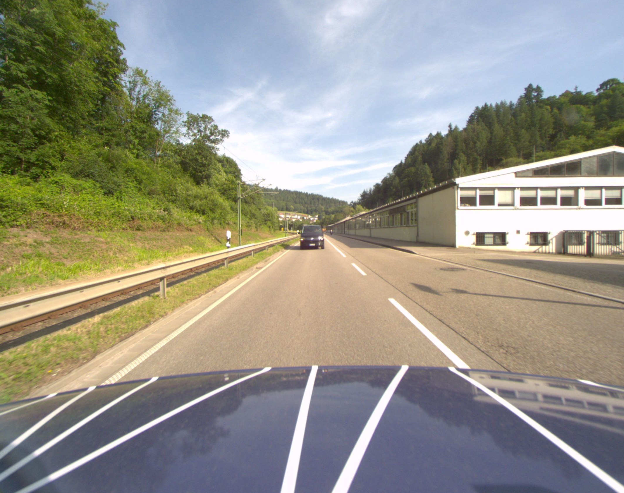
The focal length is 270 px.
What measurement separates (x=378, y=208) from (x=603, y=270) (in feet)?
102

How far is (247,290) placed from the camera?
7.59 m

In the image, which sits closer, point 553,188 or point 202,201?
point 553,188

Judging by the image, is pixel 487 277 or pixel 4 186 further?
pixel 4 186

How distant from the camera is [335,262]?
1294 cm

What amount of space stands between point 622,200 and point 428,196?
11376 millimetres

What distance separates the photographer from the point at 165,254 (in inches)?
755

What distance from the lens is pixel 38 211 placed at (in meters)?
14.1

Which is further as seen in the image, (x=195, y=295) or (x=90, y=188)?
(x=90, y=188)

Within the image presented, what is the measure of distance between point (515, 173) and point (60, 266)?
24.9 m

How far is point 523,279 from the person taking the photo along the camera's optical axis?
769cm

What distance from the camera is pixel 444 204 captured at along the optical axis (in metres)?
18.4

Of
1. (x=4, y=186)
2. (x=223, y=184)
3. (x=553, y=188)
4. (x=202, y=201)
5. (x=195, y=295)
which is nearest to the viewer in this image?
(x=195, y=295)

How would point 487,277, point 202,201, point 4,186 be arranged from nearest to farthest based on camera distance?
point 487,277, point 4,186, point 202,201

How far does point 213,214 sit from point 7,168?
20.7m

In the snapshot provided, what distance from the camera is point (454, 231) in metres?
17.0

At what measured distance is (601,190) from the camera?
54.1 ft

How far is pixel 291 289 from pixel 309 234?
13218 millimetres

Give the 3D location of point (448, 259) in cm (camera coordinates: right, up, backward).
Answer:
(651, -60, -1261)

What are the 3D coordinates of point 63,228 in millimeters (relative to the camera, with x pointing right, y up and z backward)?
(-14634, 1087, -15881)

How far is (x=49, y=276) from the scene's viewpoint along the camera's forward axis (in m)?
10.5

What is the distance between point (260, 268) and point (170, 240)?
14.5 metres

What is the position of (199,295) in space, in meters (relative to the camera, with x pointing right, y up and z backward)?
(-2.73, -1.18, -6.58)
